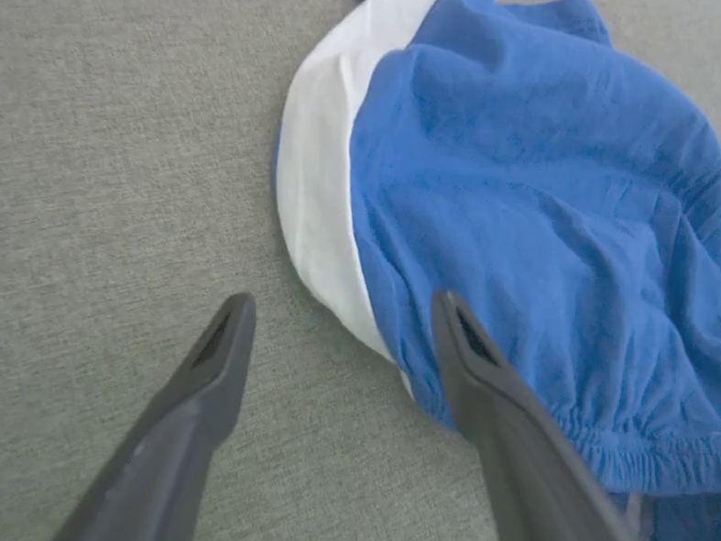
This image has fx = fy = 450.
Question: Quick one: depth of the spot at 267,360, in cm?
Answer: It's roughly 14.5 centimetres from the lens.

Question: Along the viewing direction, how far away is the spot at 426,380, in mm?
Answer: 144 millimetres.

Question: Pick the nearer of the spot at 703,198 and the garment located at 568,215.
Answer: Closer: the garment located at 568,215

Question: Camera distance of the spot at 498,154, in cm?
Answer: Maybe 18.5 centimetres.

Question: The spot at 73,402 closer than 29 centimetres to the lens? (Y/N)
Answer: Y.

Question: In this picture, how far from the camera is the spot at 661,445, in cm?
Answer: 16.1 centimetres or so.

